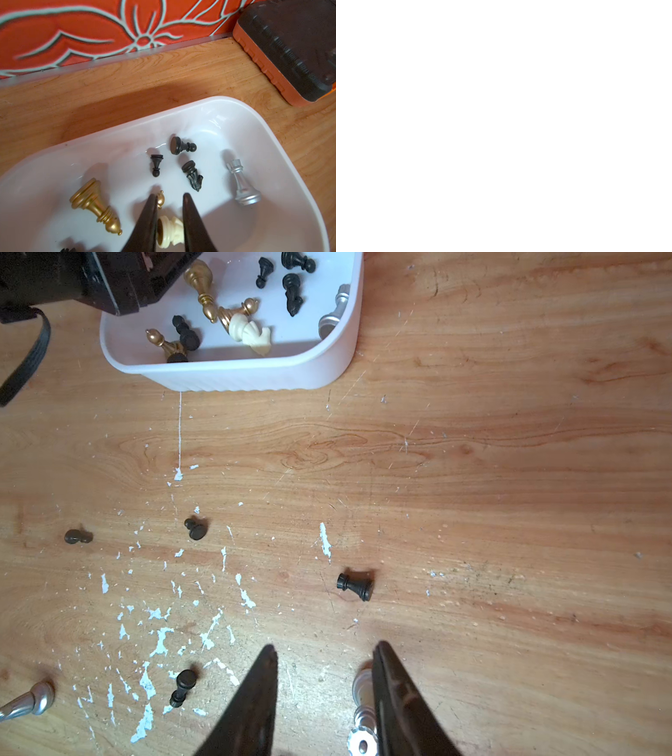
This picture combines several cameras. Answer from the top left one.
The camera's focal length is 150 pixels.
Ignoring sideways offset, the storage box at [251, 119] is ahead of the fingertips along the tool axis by 8 cm.
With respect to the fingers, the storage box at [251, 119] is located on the right.
